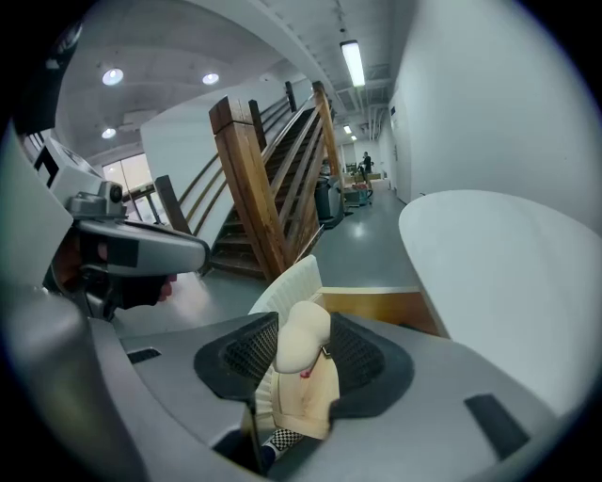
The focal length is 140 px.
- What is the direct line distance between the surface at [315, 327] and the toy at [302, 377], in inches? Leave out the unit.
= 8.5
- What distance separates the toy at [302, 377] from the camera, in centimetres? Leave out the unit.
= 21.1
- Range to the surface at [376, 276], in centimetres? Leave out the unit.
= 112.2
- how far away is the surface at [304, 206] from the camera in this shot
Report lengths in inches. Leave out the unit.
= 59.6
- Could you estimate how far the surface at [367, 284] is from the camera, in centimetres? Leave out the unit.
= 107.4
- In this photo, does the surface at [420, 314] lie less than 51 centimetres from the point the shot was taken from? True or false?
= true
